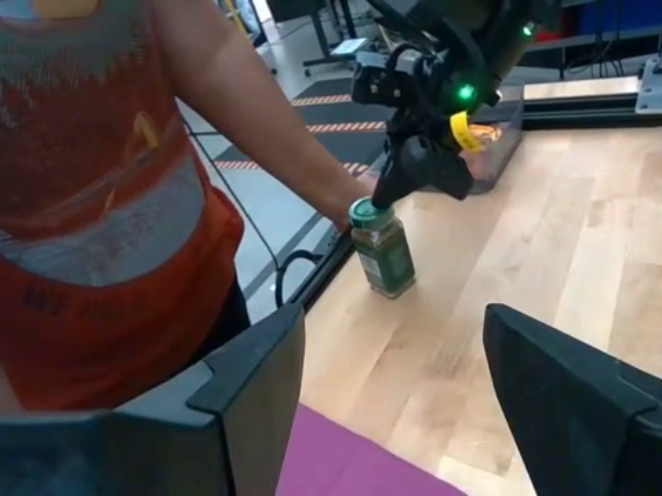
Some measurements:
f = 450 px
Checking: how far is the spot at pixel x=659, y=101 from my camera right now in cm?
59.6
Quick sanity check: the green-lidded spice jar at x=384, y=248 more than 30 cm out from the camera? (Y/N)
Y
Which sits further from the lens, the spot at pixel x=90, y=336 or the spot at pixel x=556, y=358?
spot at pixel x=90, y=336
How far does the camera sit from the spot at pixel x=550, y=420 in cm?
7.5
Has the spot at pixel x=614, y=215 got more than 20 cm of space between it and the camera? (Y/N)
Y
